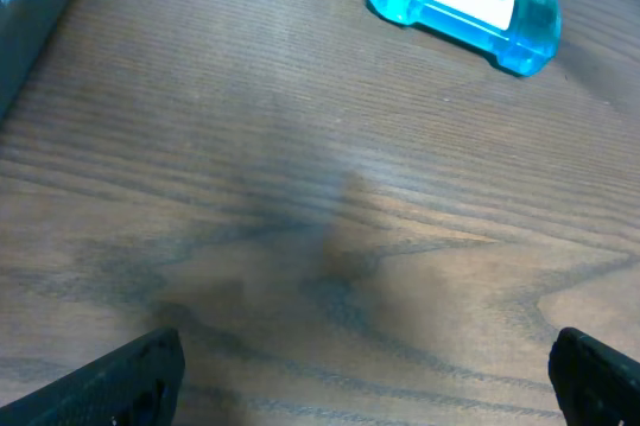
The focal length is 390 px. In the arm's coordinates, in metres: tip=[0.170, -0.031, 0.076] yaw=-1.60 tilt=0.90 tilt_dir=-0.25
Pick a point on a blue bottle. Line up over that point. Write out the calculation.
Blue bottle: pixel (509, 26)
Where the gripper would land: (307, 364)
Error right in the image ≈ 0.113 m
Error up in the image ≈ 0.206 m
Image right, in the arm's axes = (cos(yaw), sin(yaw)) = (cos(-1.60), sin(-1.60)) = (-0.029, -1.000)
Image up, in the arm's axes = (-sin(yaw), cos(yaw)) = (1.000, -0.029)
Move = error right * image right + error up * image up = 0.113 * (-0.029, -1.000) + 0.206 * (1.000, -0.029) = (0.203, -0.119) m
New position = tip + move = (0.170, -0.031) + (0.203, -0.119) = (0.373, -0.150) m
Distance to move = sqrt(0.203^2 + (-0.119)^2) = 0.235 m
Lined up before moving (within 0.02 m)? 0.235 >= 0.02, so no
